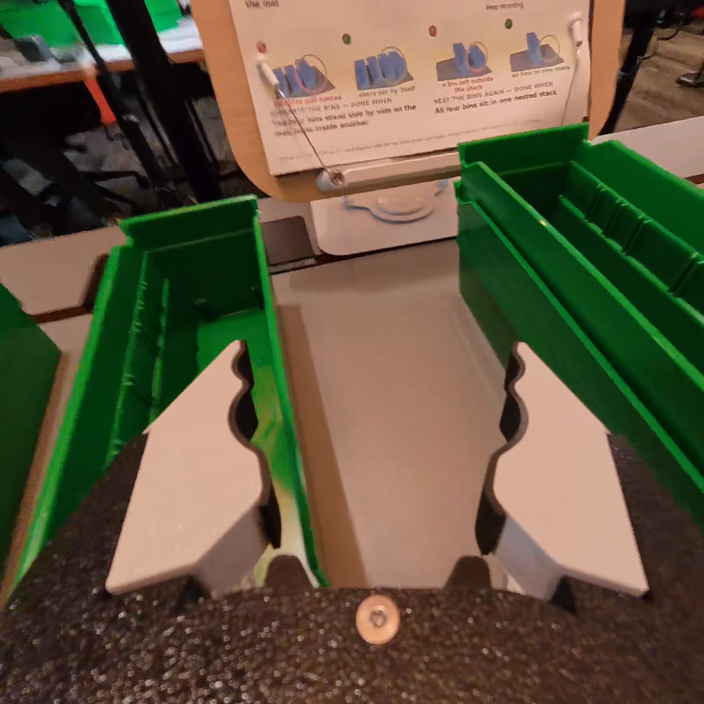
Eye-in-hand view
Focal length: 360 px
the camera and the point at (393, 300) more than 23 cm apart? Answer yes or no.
Yes.
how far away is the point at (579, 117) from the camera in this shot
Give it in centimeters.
31.4
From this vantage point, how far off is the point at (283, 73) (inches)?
11.4
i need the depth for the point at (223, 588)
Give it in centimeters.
6.4
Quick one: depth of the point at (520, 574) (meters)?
0.063
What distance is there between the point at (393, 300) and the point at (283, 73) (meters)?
0.196
